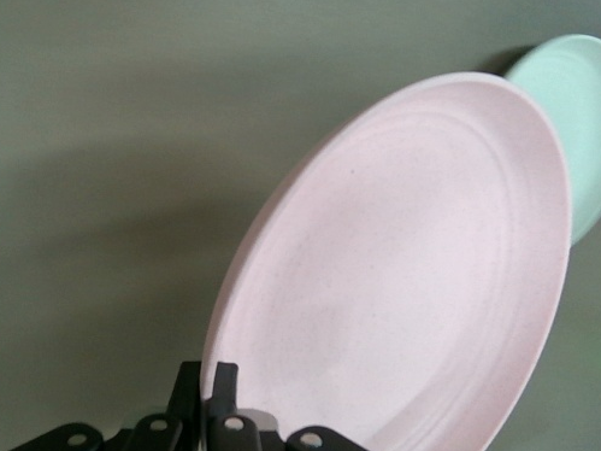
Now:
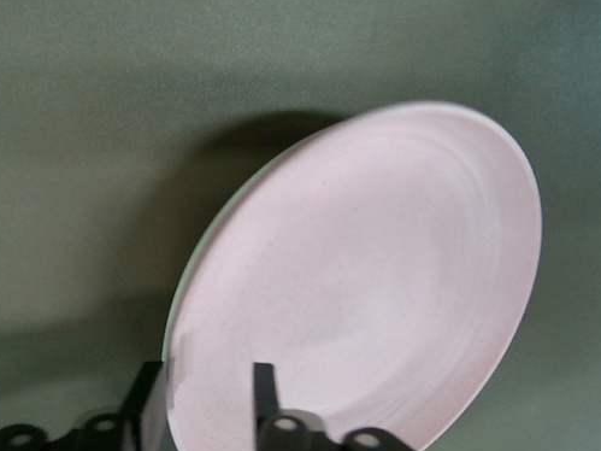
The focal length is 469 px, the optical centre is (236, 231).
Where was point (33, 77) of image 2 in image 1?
[420, 47]
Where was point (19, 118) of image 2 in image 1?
[415, 66]
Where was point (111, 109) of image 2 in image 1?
[445, 56]
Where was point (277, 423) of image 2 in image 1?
on the gripper
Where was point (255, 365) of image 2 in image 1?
on the gripper
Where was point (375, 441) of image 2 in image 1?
on the gripper
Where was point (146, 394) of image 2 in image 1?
on the gripper
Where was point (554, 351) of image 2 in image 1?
out of view
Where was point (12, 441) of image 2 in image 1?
on the gripper
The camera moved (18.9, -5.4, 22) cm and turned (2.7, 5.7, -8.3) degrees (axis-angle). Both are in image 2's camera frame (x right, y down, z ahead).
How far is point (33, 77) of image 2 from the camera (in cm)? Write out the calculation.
In image 1: (420, 47)
Lens distortion: small
With the camera's turn undone = (420, 47) rotated by (-2.7, -5.7, 8.3) degrees = (387, 101)
Disparity in x = 387 - 33 = 354 px
Pixels from centre = 387 - 236 = 151 px
Depth = (focal length * move right - pixels from centre * move ahead) / disparity = (469 * 18.9 - 151 * 22) / 354 = (8864.1 - 3322) / 354 = 5542.1 / 354 = 15.7 cm
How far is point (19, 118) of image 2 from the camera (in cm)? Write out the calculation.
In image 1: (415, 66)
Lens distortion: small
With the camera's turn undone = (415, 66) rotated by (-2.7, -5.7, 8.3) degrees = (380, 118)
Disparity in x = 380 - 19 = 361 px
Pixels from centre = 380 - 236 = 144 px
Depth = (focal length * move right - pixels from centre * move ahead) / disparity = (469 * 18.9 - 144 * 22) / 361 = (8864.1 - 3168) / 361 = 5696.1 / 361 = 15.8 cm
